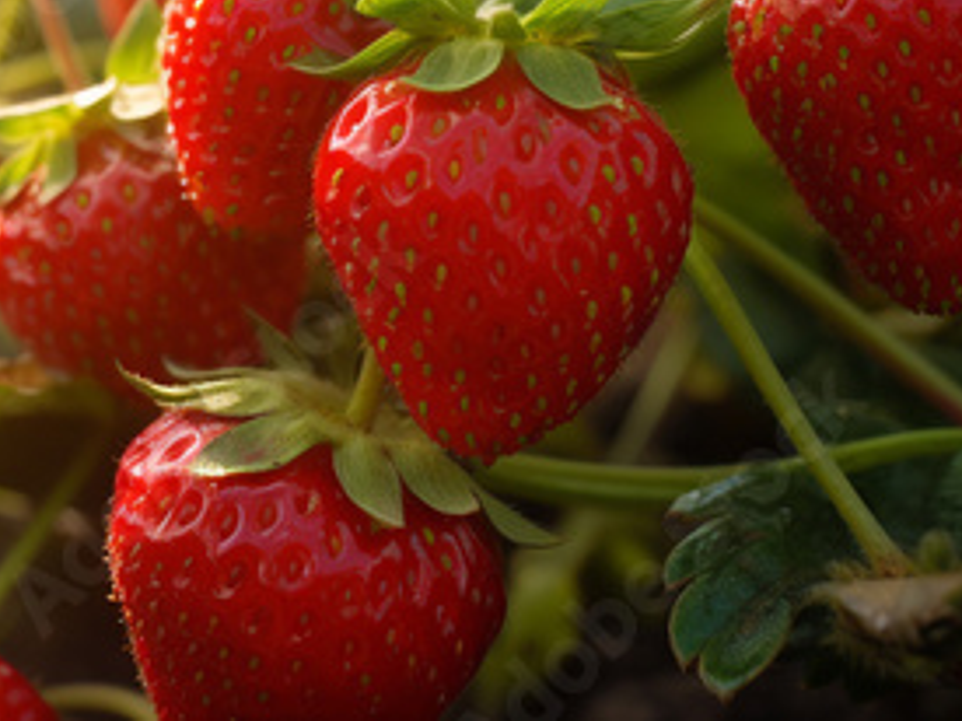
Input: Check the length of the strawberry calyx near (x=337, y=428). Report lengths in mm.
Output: 41 mm
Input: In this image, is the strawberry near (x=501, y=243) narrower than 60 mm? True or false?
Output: true
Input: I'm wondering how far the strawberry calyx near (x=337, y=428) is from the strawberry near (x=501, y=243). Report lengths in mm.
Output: 25 mm
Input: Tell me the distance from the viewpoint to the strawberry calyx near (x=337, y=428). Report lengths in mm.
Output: 250 mm
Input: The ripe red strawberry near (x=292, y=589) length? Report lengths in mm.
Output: 35 mm
